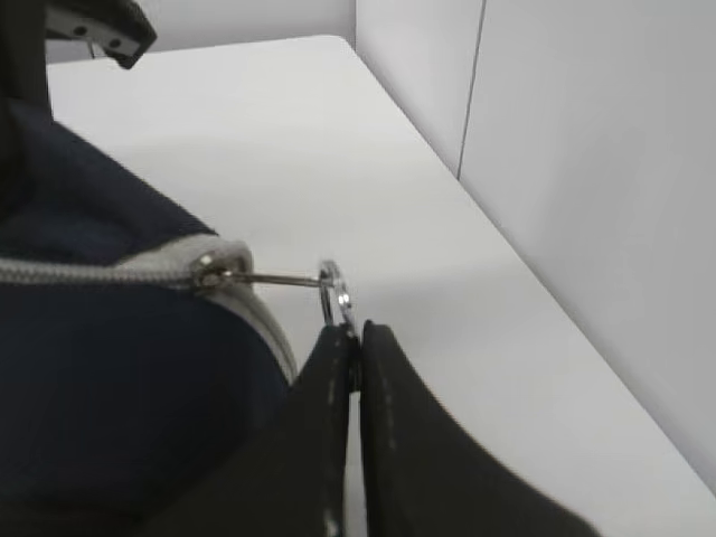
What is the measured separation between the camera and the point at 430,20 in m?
0.550

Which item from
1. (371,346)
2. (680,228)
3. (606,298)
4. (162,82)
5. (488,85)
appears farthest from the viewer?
(162,82)

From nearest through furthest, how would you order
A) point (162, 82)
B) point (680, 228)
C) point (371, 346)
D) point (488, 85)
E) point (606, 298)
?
1. point (371, 346)
2. point (680, 228)
3. point (606, 298)
4. point (488, 85)
5. point (162, 82)

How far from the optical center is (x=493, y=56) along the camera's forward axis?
43.5 cm

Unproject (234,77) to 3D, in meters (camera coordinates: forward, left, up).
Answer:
(0.728, 0.167, 0.225)

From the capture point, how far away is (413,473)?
0.221ft

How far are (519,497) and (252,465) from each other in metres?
0.032

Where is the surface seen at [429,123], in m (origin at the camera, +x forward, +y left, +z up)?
(0.592, -0.074, 0.134)

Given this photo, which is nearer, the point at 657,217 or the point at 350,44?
the point at 657,217

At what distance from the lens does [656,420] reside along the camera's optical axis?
318 millimetres

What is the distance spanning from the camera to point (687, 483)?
0.929 feet

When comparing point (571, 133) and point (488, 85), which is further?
point (488, 85)

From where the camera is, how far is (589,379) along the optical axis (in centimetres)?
33.6

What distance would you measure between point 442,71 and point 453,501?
0.520m

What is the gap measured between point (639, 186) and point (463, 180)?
22.9 centimetres

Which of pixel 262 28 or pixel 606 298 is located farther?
pixel 262 28

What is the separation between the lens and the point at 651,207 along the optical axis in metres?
0.296

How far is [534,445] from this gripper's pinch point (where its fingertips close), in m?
0.221

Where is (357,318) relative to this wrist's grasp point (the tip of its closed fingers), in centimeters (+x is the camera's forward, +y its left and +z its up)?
(26.0, 0.1, -2.3)

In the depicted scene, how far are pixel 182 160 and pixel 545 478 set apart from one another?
0.437 meters

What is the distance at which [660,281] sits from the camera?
11.74 inches

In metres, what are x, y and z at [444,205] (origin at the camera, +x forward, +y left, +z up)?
(0.486, -0.075, 0.038)

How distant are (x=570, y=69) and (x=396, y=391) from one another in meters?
0.316

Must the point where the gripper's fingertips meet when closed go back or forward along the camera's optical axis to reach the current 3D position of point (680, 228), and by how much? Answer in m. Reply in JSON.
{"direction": "forward", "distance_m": 0.157}

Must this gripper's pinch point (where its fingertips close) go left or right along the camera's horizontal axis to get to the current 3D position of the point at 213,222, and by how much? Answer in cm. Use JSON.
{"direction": "left", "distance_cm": 12.5}

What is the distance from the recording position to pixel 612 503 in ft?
0.905

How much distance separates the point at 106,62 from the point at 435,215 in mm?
566
